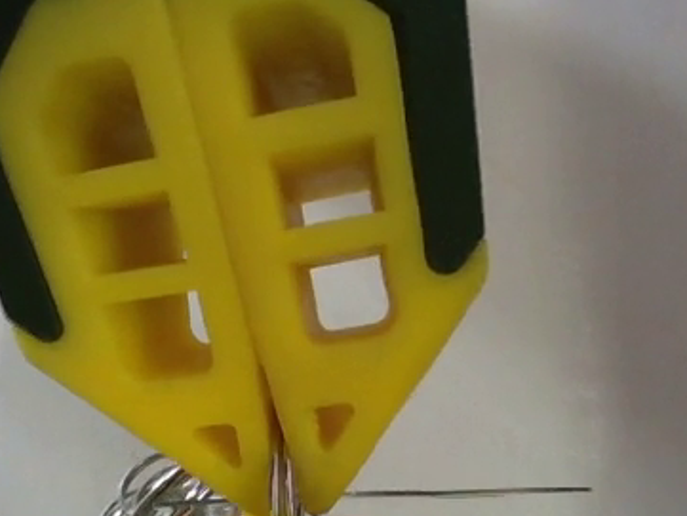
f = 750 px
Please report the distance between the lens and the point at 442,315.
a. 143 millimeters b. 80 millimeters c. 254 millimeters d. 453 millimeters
b
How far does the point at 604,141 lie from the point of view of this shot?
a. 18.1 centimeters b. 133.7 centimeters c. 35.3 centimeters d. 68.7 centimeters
c
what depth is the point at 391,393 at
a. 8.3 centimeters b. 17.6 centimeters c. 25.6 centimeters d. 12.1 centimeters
a
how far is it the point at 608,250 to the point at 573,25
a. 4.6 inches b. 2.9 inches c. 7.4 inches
a
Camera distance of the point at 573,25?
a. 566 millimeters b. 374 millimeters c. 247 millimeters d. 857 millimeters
b
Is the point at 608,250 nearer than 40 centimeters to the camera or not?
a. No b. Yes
b
